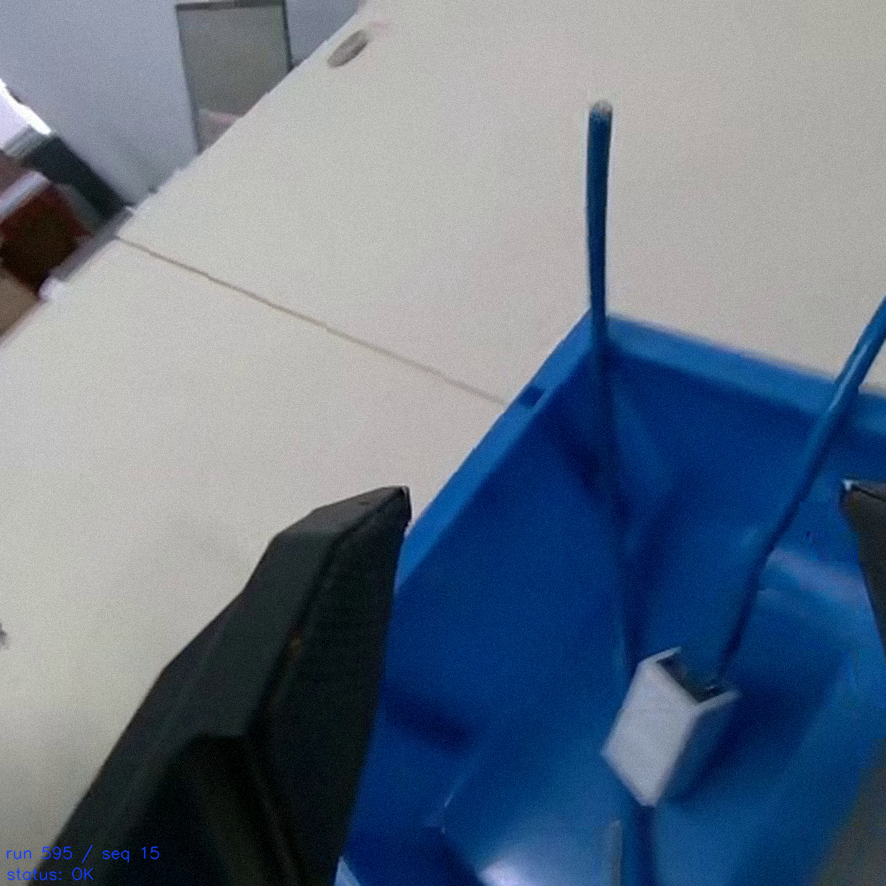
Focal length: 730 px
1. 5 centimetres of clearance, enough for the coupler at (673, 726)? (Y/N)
Y
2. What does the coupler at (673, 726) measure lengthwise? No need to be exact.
3 centimetres
